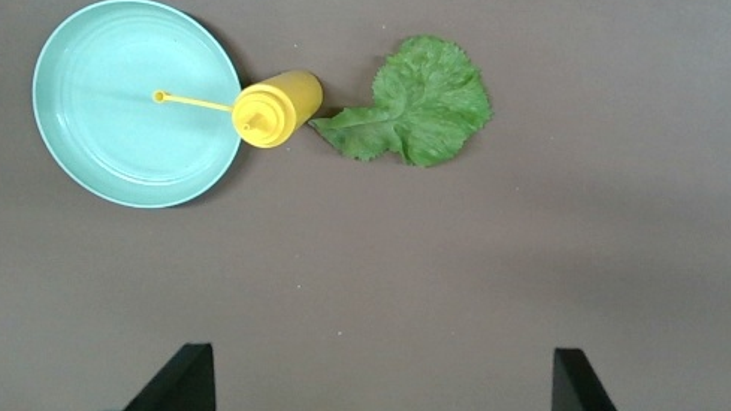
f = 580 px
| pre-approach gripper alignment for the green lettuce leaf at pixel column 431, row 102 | 19 millimeters to the right and 60 millimeters up |
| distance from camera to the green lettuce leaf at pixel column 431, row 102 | 551 millimeters |
